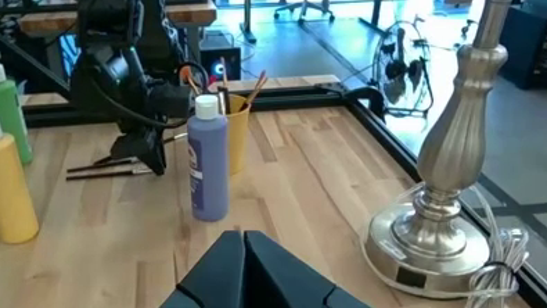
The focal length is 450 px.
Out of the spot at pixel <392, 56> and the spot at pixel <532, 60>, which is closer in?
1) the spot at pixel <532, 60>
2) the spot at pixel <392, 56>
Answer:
2
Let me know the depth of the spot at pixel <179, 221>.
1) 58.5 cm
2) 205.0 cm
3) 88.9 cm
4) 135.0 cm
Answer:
1
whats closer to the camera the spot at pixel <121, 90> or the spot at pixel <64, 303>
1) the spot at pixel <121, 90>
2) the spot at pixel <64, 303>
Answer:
2
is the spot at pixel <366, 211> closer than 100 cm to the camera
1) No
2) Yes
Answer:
2
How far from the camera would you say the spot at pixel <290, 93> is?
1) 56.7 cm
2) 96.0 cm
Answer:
2
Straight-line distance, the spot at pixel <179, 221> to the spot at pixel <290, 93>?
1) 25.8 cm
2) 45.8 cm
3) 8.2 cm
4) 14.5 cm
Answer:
2
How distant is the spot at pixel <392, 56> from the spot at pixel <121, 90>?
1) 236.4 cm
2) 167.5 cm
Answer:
1
